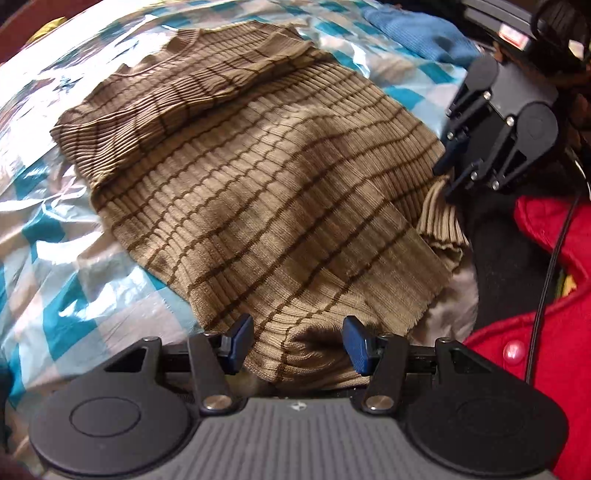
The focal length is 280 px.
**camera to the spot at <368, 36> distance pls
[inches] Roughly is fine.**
It's 17 inches away.

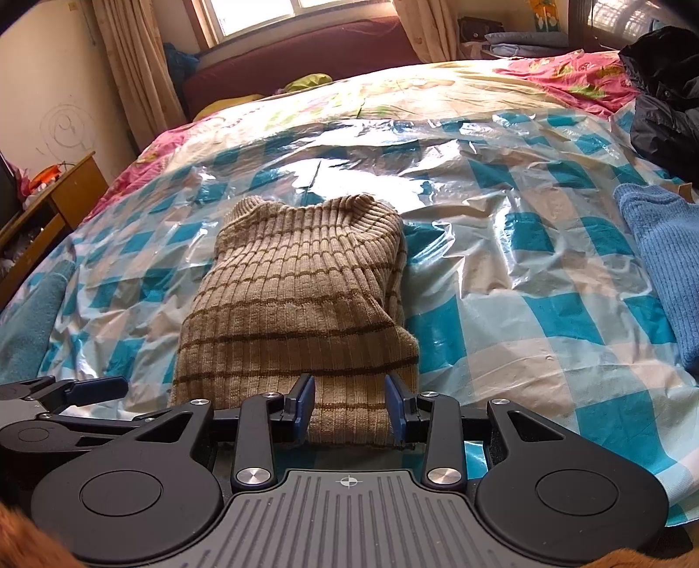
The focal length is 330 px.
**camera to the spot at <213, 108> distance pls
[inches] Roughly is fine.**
It's 67 inches away.

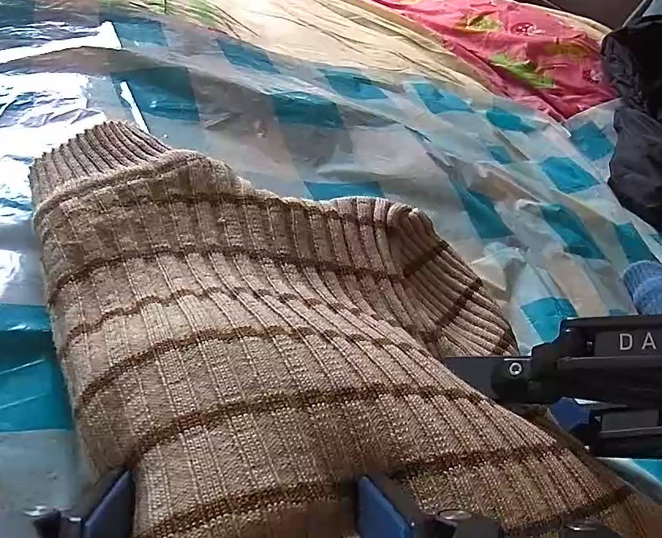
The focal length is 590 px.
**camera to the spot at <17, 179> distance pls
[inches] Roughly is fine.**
It's 10 inches away.

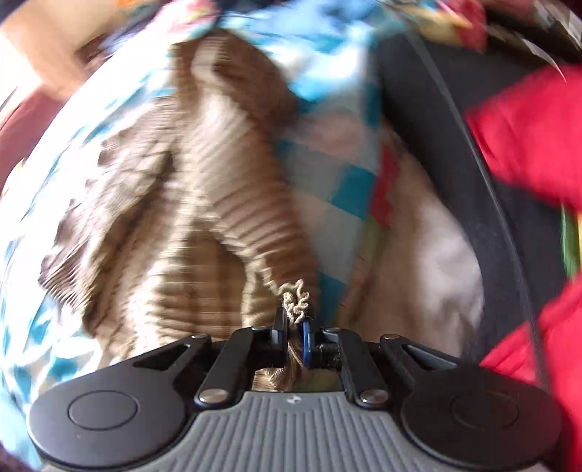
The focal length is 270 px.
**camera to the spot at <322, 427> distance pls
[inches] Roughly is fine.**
It's 2 inches away.

